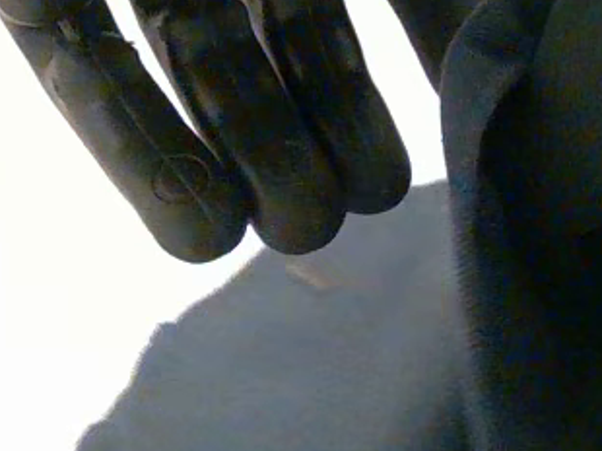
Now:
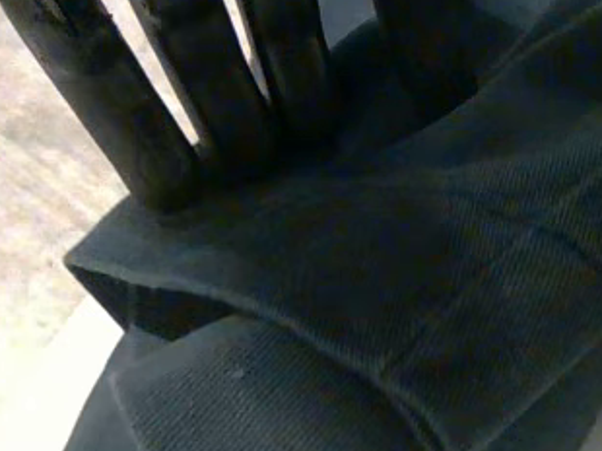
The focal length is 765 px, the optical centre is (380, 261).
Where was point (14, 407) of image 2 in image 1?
out of view
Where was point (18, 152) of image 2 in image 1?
out of view
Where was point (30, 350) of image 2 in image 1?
out of view
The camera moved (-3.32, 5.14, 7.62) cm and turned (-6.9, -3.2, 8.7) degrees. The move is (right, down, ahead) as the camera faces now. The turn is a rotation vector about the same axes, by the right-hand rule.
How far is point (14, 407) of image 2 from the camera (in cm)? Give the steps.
Match in image 1: out of view, so can't triangulate
Depth ≈ 54.5 cm
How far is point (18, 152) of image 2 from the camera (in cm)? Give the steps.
Match in image 1: out of view, so can't triangulate
Depth ≈ 56.8 cm
